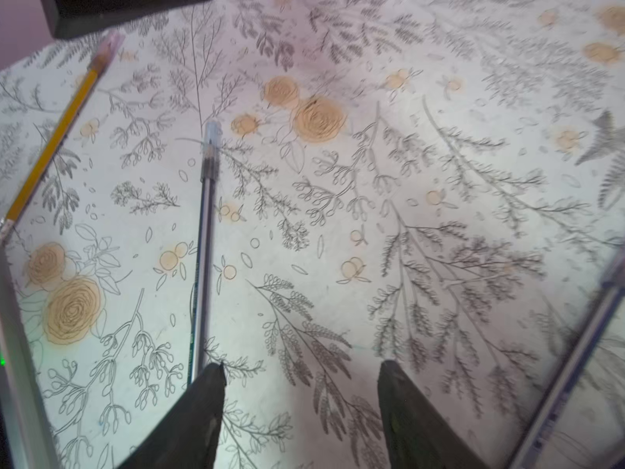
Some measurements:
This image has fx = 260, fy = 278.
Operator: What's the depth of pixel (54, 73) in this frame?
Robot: Approximately 22.9cm
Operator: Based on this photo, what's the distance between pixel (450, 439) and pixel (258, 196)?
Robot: Approximately 14.9cm
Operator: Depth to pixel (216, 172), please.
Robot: Approximately 18.5cm
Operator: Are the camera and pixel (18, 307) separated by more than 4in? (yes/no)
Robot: Yes
